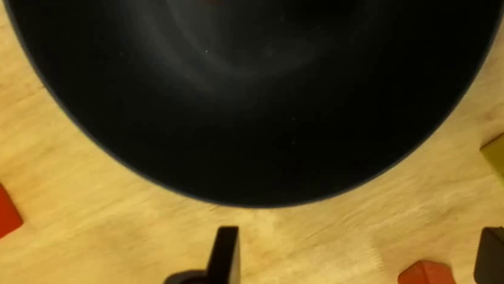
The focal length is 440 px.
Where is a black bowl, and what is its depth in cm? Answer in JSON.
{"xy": [259, 93], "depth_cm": 22.4}
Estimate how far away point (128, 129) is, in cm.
18.5
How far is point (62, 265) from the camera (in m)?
0.30
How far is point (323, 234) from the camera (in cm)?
28.8
